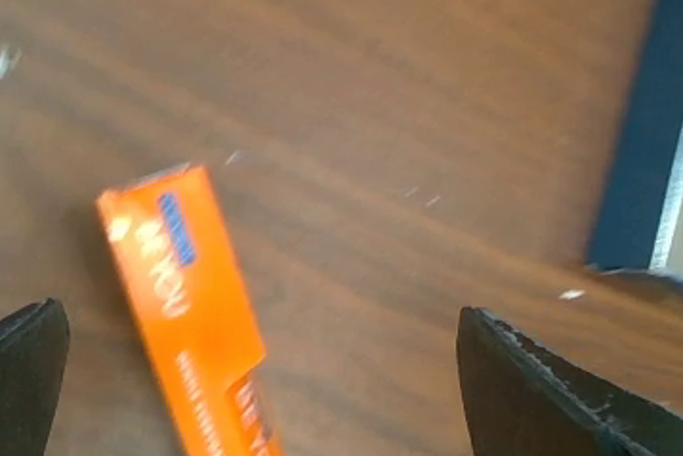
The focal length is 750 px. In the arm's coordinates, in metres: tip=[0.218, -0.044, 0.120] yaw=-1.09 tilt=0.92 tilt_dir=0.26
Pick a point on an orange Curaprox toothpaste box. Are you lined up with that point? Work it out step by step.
Orange Curaprox toothpaste box: pixel (163, 222)
Going straight down, the gripper lands at: (196, 298)
Offset right in the picture ≈ -0.010 m
Offset up in the picture ≈ 0.022 m
Picture right, in the arm's axes = (cos(yaw), sin(yaw)) = (cos(-1.09), sin(-1.09)) = (0.462, -0.887)
Picture up, in the arm's axes = (-sin(yaw), cos(yaw)) = (0.887, 0.462)
Move = offset right * picture right + offset up * picture up = -0.010 * (0.462, -0.887) + 0.022 * (0.887, 0.462) = (0.015, 0.019) m
New position = tip + move = (0.218, -0.044) + (0.015, 0.019) = (0.233, -0.025) m
Distance to move = sqrt(0.015^2 + 0.019^2) = 0.024 m
Lined up (within 0.02 m)? 0.024 >= 0.02, so no
